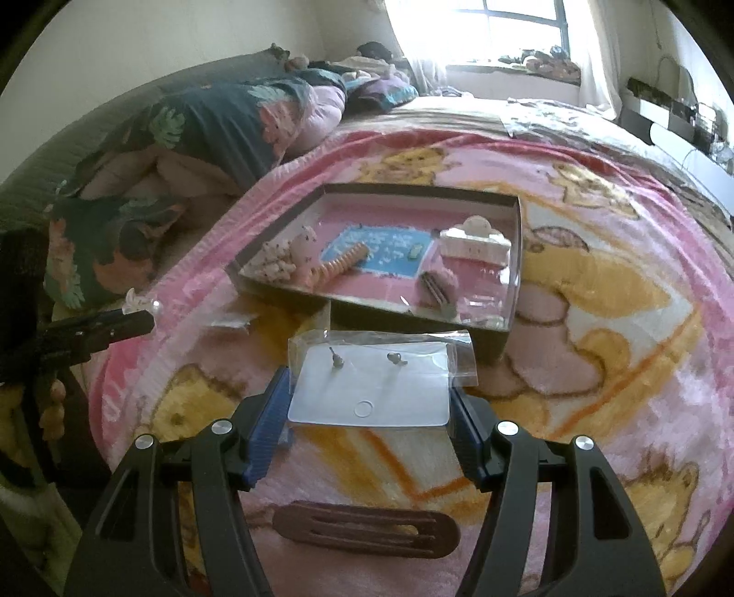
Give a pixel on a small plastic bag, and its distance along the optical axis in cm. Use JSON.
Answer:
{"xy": [234, 319], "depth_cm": 29.0}

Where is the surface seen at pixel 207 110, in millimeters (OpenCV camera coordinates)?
(-310, -377, 396)

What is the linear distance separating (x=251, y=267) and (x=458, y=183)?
1.145ft

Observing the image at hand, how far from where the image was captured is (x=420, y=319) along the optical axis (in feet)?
0.66

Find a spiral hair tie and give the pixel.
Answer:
(339,264)

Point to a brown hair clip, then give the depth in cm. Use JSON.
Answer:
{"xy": [367, 528], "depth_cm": 12.5}

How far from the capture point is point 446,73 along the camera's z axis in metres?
1.89

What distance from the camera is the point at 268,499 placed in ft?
0.49

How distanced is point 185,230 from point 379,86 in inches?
44.17

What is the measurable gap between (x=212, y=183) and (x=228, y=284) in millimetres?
343

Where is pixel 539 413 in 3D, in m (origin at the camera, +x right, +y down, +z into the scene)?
(0.127, 0.081, 0.164)

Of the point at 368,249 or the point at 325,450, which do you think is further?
the point at 368,249

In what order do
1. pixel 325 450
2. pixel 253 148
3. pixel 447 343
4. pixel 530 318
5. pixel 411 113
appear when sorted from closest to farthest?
1. pixel 447 343
2. pixel 325 450
3. pixel 530 318
4. pixel 253 148
5. pixel 411 113

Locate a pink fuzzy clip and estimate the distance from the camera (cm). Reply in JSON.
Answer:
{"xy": [438, 284], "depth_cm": 23.2}

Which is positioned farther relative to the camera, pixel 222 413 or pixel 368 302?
pixel 368 302

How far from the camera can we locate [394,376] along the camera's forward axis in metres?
0.11

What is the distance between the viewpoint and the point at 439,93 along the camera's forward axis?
1.81 metres

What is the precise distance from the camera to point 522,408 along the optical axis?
0.17 m

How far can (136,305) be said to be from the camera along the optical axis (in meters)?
0.19

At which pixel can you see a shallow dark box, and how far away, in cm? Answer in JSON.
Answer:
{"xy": [413, 317], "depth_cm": 20.1}

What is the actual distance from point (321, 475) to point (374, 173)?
50.5 centimetres

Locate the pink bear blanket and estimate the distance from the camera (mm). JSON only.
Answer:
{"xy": [596, 367], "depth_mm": 171}

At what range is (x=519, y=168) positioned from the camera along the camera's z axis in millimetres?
439
